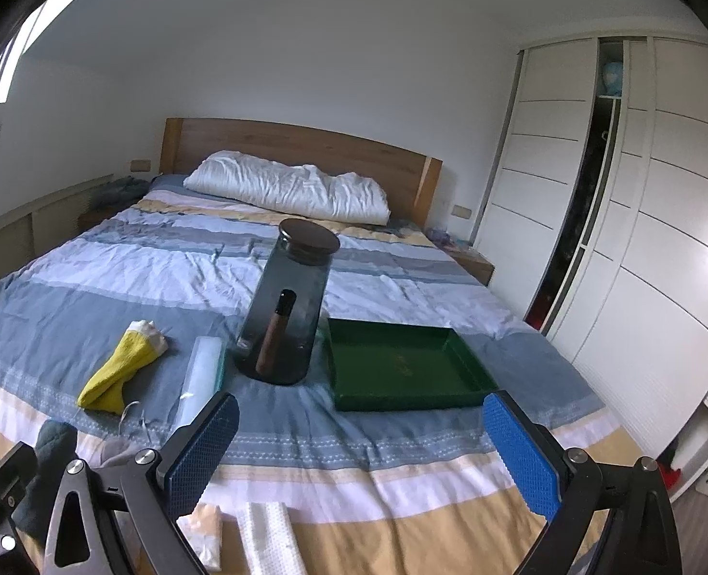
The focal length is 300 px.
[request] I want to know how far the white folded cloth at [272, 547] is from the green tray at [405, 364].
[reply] 14.4 in
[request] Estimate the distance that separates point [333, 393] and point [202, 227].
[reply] 32.8 in
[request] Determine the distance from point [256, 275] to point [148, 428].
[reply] 18.6 in
